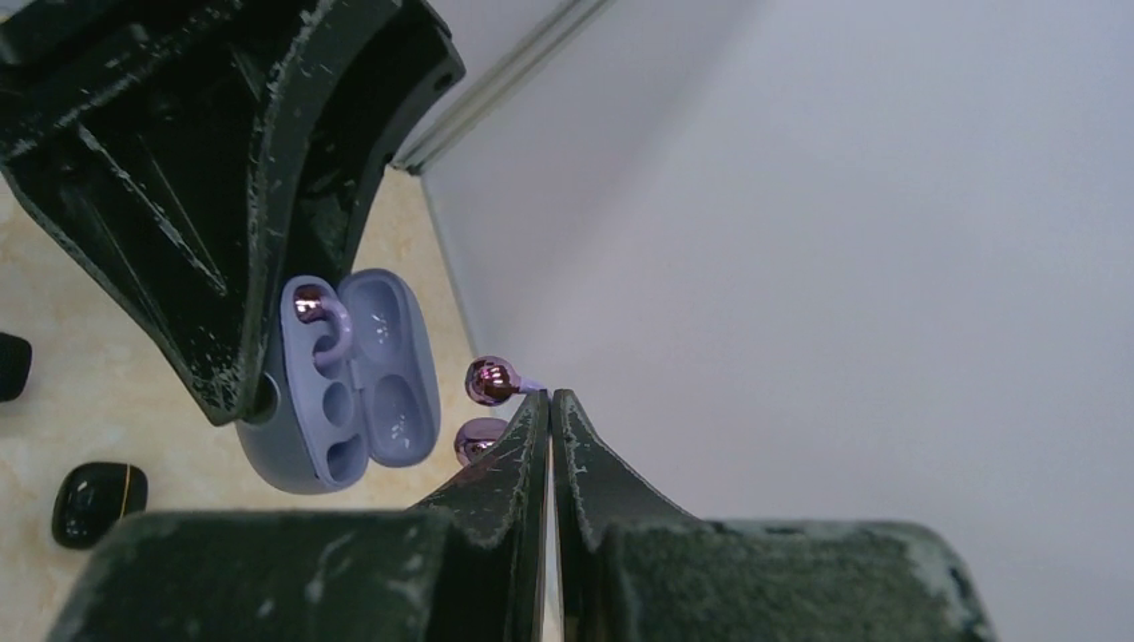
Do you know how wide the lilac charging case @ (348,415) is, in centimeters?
4.9cm

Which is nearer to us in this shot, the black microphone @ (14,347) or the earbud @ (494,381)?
the earbud

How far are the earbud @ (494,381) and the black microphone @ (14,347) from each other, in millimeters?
365mm

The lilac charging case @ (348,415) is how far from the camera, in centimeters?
16.6cm

